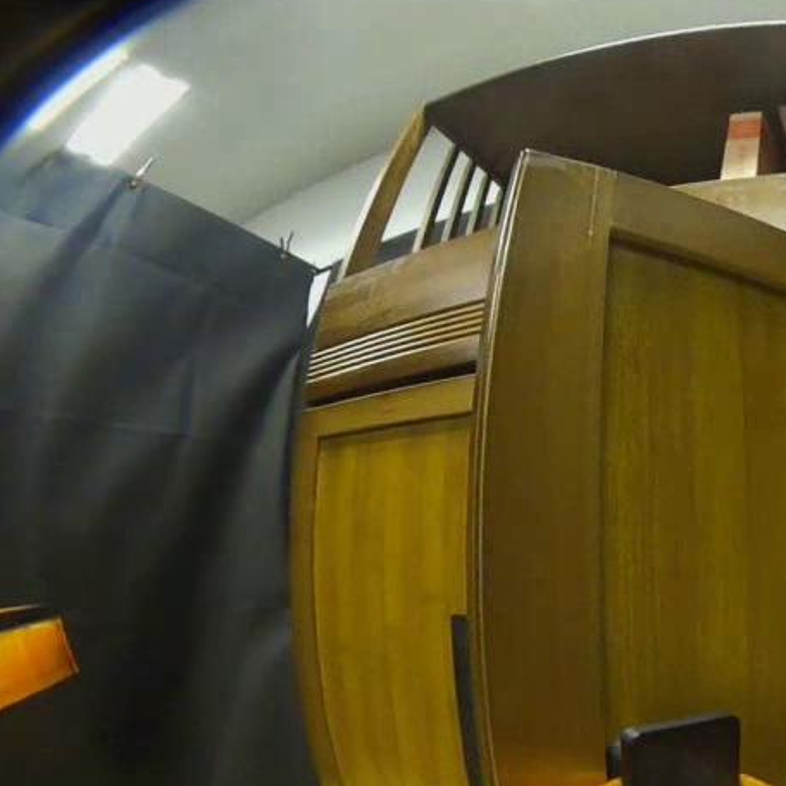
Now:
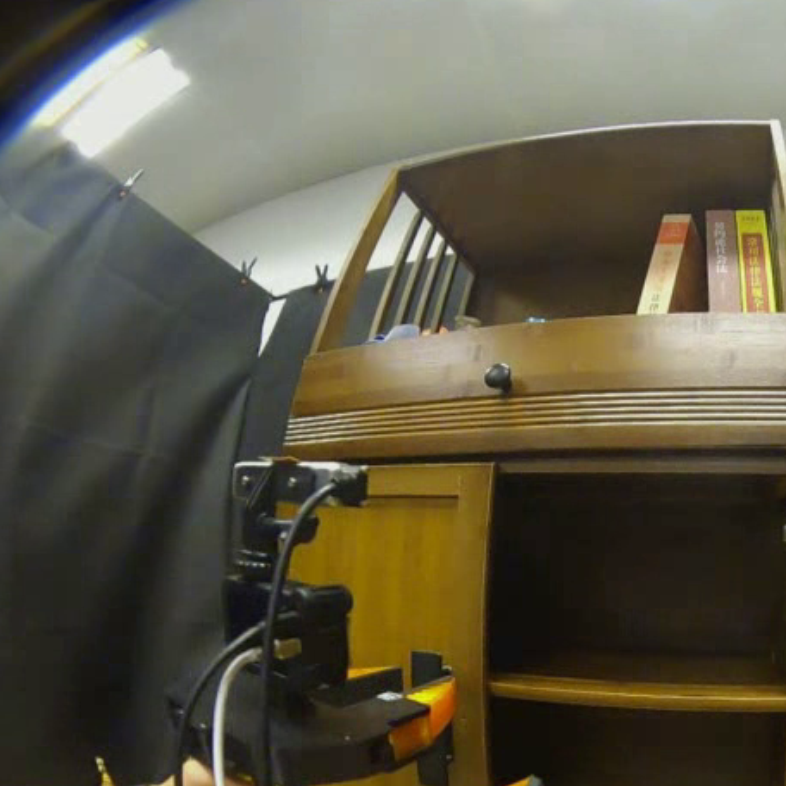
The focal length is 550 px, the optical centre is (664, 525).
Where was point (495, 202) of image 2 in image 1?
[537, 125]
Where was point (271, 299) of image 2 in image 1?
[315, 271]
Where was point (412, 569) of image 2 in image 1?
[457, 510]
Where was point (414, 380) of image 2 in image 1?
[451, 285]
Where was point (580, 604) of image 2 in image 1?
hidden
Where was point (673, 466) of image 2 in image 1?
out of view
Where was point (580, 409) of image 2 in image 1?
hidden
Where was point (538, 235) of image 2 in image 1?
[592, 159]
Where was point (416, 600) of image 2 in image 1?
[462, 549]
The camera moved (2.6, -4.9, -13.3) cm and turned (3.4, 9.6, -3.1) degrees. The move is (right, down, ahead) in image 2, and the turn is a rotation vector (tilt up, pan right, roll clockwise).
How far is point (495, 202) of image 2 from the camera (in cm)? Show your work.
Same point in image 1: (537, 125)
Lens distortion: too large to triangulate
Depth by eye ≈ 75.5 cm
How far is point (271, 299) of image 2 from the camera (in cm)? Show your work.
Same point in image 1: (315, 271)
Lens distortion: too large to triangulate
Depth by eye ≈ 113.9 cm
